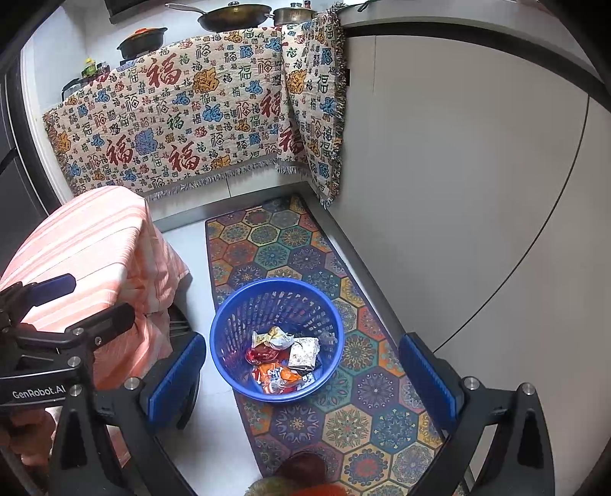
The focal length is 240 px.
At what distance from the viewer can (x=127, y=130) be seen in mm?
545

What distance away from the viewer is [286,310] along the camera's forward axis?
0.552 metres

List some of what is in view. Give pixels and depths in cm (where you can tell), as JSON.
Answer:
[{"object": "blue basket", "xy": [228, 336], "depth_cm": 42.5}, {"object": "counter", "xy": [439, 11]}, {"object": "frying pan", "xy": [233, 16]}, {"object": "dark lidded pot", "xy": [141, 39]}, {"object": "steel pot", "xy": [291, 15]}, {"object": "patterned mat", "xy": [363, 381], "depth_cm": 54.2}]

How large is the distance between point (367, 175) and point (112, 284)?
582 millimetres

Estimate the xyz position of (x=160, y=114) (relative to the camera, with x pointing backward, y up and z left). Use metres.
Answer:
(-0.567, 0.509, 0.488)

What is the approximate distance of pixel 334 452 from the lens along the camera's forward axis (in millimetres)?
403

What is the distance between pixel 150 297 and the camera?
388 millimetres

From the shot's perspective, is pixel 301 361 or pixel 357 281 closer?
pixel 301 361

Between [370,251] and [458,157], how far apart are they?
388 millimetres

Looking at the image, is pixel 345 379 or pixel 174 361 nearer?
pixel 174 361

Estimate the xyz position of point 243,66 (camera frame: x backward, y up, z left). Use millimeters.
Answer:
(-572, 673, 204)

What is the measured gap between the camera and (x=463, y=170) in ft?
0.938

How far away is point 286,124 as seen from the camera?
0.738 m

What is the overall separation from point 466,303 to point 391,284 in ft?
0.810

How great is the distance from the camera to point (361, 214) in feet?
2.108

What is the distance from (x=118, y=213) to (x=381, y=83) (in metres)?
0.582

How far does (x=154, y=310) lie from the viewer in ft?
1.313

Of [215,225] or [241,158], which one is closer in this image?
[241,158]
